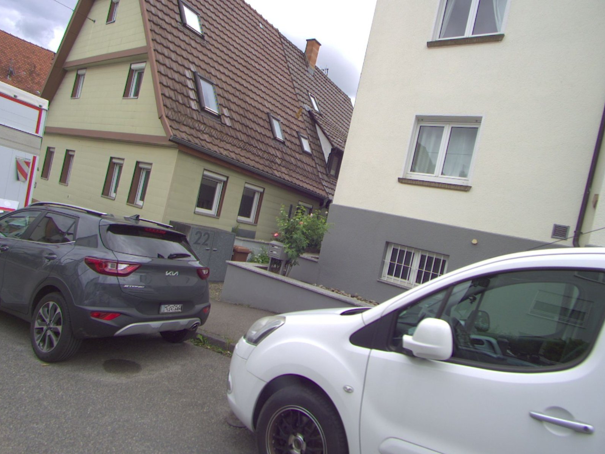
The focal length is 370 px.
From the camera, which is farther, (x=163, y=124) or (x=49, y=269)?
(x=163, y=124)

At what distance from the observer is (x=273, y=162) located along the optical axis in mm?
12217

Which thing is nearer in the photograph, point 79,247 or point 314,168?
point 79,247

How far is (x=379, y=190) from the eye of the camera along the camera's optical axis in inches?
324

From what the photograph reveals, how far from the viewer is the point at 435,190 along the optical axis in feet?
24.5

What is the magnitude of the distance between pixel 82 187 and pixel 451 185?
1118 centimetres

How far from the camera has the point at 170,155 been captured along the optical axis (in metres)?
9.51

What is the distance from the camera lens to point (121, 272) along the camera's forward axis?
3.74 metres

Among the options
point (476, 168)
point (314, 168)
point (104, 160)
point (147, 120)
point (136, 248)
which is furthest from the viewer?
point (314, 168)

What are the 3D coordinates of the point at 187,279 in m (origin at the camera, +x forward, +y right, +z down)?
(4.34, -1.32, 0.59)

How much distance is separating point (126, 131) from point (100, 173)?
186cm

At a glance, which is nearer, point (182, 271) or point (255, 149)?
point (182, 271)

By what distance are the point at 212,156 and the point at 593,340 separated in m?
8.74

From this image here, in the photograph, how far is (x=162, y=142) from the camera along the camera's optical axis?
9.60 m

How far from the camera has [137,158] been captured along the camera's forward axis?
10507 mm

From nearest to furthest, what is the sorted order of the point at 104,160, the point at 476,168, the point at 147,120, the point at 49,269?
the point at 49,269
the point at 476,168
the point at 147,120
the point at 104,160

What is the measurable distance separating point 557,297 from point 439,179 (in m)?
6.27

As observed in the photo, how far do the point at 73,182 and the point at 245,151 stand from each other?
20.2 ft

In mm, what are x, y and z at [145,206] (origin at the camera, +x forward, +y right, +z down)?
(9882, -4069, -504)

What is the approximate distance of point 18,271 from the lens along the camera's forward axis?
4.10 meters

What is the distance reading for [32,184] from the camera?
793 centimetres

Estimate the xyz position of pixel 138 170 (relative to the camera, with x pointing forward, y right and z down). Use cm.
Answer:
(1051, -449, -150)

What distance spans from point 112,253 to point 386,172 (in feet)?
19.6
